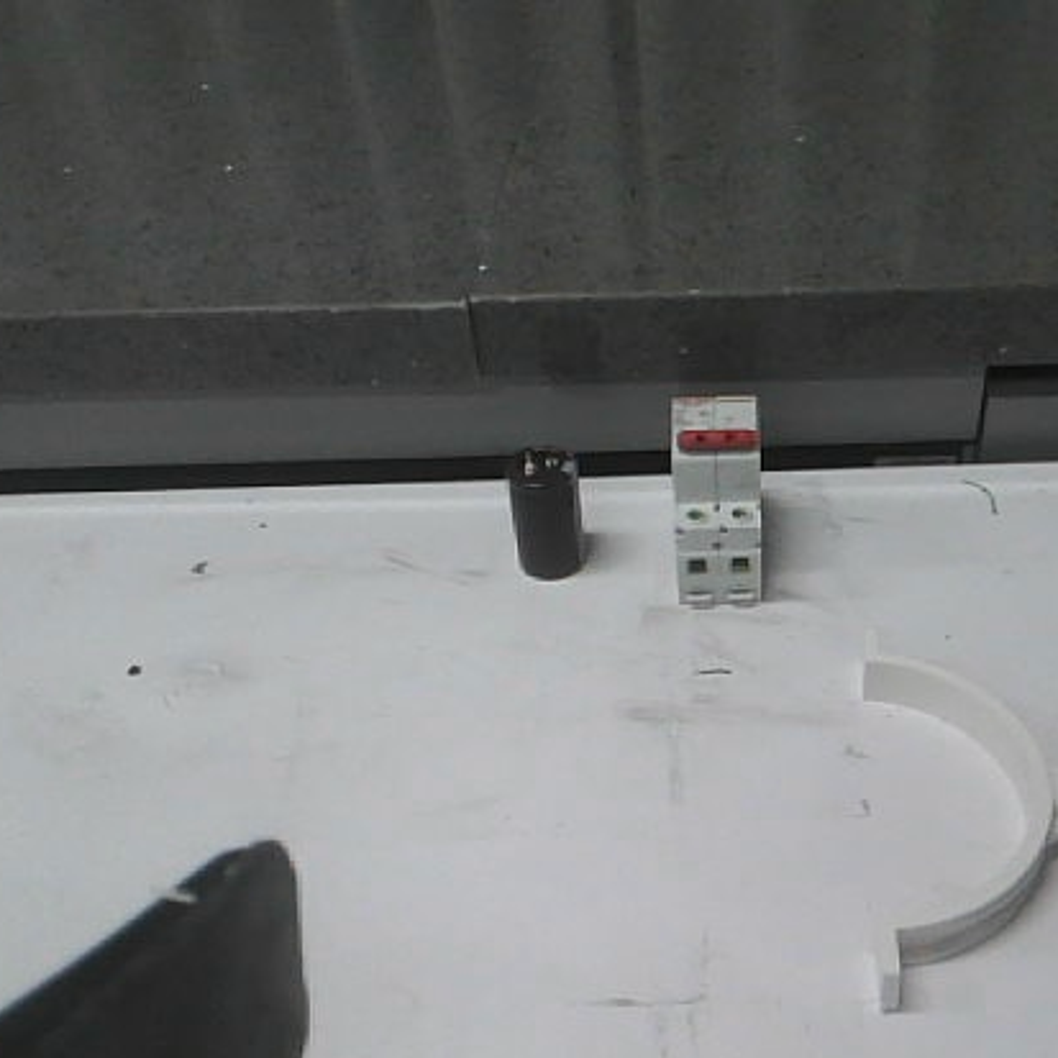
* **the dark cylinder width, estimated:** 2.7 cm.
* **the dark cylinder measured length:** 5.7 cm.
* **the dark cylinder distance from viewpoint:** 51.1 cm.
